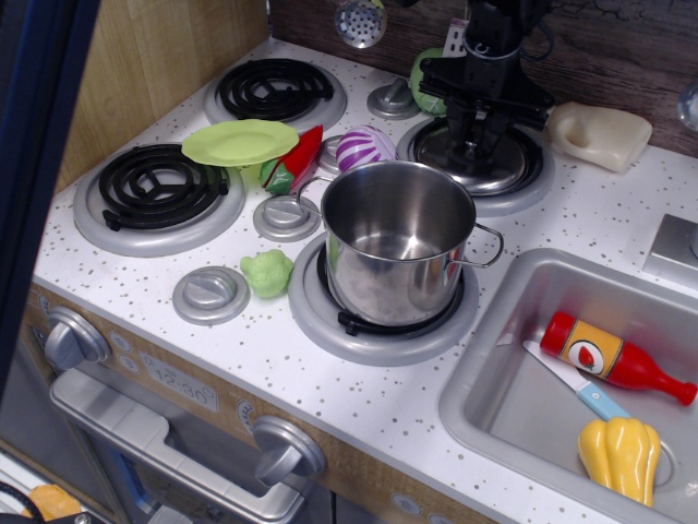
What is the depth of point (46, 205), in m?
0.174
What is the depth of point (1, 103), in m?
0.152
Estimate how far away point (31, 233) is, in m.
0.173
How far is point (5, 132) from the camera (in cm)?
15.6
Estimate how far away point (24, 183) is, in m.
0.166
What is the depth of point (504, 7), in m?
0.414
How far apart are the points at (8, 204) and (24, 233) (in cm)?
1.0
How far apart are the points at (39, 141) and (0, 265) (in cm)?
3.4
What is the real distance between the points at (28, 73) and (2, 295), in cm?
5.8
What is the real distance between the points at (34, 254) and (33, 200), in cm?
1.6
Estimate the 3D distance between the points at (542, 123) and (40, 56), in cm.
40.3
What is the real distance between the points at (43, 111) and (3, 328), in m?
0.060
